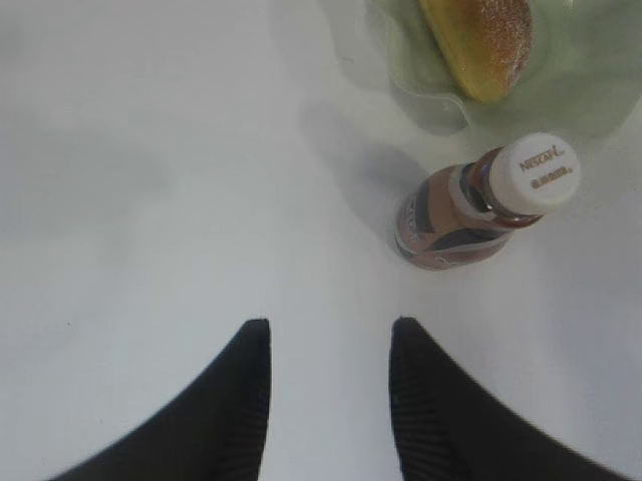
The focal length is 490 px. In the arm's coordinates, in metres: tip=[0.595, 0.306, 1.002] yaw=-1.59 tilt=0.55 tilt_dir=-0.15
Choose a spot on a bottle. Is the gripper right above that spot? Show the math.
Bottle: at (468, 207)
Spot straight below the gripper: (300, 326)
Offset right in the image ~ 0.075 m
Offset up in the image ~ 0.059 m
Image right, in the arm's axes = (cos(yaw), sin(yaw)) = (cos(-1.59), sin(-1.59)) = (-0.019, -1.000)
Image up, in the arm's axes = (-sin(yaw), cos(yaw)) = (1.000, -0.019)
Move = offset right * image right + offset up * image up = 0.075 * (-0.019, -1.000) + 0.059 * (1.000, -0.019) = (0.058, -0.076) m
Goal = tip + move = (0.595, 0.306) + (0.058, -0.076) = (0.653, 0.230) m
Distance to move = sqrt(0.058**2 + (-0.076)**2) = 0.096 m
Lined up (within 0.02 m)? 0.096 >= 0.02, so no
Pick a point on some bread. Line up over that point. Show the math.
Bread: at (485, 35)
Spot straight below the gripper: (300, 326)
Offset right in the image ~ 0.115 m
Offset up in the image ~ 0.188 m
Image right, in the arm's axes = (cos(yaw), sin(yaw)) = (cos(-1.59), sin(-1.59)) = (-0.019, -1.000)
Image up, in the arm's axes = (-sin(yaw), cos(yaw)) = (1.000, -0.019)
Move = offset right * image right + offset up * image up = 0.115 * (-0.019, -1.000) + 0.188 * (1.000, -0.019) = (0.186, -0.119) m
Goal = tip + move = (0.595, 0.306) + (0.186, -0.119) = (0.781, 0.187) m
Distance to move = sqrt(0.186**2 + (-0.119)**2) = 0.221 m
Lined up before moving (within 0.02 m)? 0.221 >= 0.02, so no
